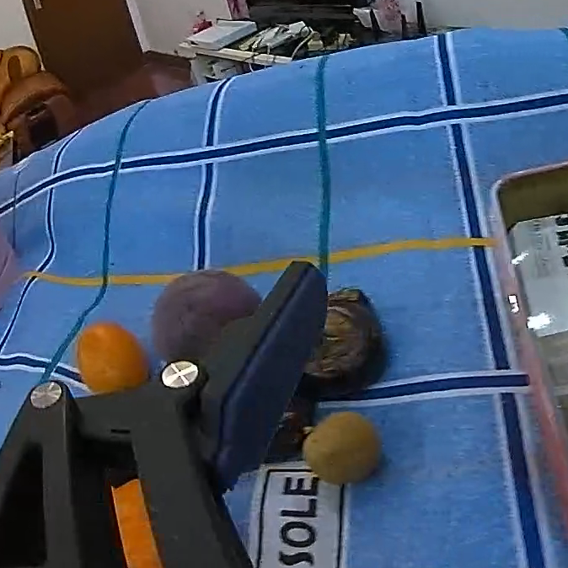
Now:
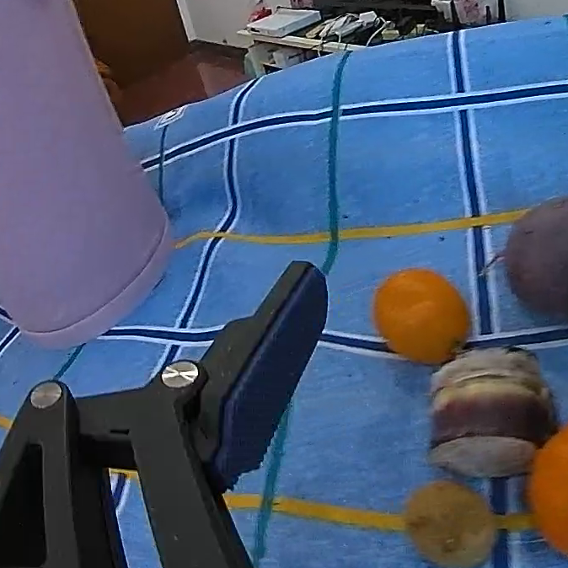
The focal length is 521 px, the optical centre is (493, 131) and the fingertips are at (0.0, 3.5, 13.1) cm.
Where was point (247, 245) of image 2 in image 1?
[50, 285]
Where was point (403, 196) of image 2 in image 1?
[153, 247]
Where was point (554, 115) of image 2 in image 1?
[287, 167]
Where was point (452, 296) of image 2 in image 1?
[132, 349]
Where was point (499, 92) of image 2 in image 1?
[240, 144]
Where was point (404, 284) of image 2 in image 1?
[99, 334]
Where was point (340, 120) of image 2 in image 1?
[118, 173]
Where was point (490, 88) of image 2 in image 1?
[234, 140]
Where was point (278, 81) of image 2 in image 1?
[89, 132]
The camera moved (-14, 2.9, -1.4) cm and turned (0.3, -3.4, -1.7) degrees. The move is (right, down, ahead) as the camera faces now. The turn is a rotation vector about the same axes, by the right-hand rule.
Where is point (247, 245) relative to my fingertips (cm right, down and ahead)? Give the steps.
Same point in image 1: (50, 285)
Lens distortion: too large to triangulate
Depth by eye ≈ 26.6 cm
Right of the camera ≈ -13.9 cm
Down from the camera ≈ 6.5 cm
From the fingertips = (right, down, depth) − fingertips = (-13.9, 6.5, 26.6) − (0.0, 3.5, 13.1) = (-13.9, 3.0, 13.5) cm
Between the fingers? no
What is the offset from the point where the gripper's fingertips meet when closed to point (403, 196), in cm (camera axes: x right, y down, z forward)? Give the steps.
Same point in image 1: (153, 247)
Lens distortion: too large to triangulate
Depth by eye ≈ 28.0 cm
Right of the camera = (x − centre x) × depth ÷ focal length = (403 − 493) × 28.0 ÷ 521 = -4.8 cm
Down from the camera = (y − centre y) × depth ÷ focal length = (196 − 131) × 28.0 ÷ 521 = 3.5 cm
From the fingertips = (right, down, depth) − fingertips = (-4.8, 3.5, 28.0) − (0.0, 3.5, 13.1) = (-4.8, 0.0, 14.9) cm
Between the fingers? no
